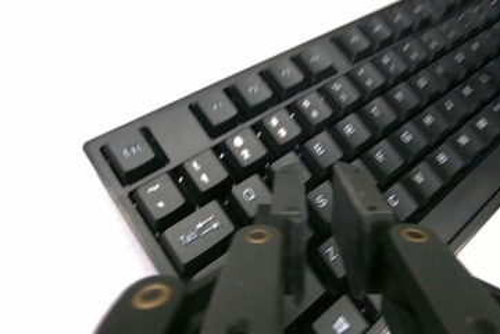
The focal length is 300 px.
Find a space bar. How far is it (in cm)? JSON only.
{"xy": [447, 219], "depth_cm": 13.8}
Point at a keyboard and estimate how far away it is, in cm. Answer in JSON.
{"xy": [431, 95], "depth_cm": 16.2}
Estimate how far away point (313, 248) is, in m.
0.120
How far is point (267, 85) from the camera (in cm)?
14.4
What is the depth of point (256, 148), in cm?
12.6
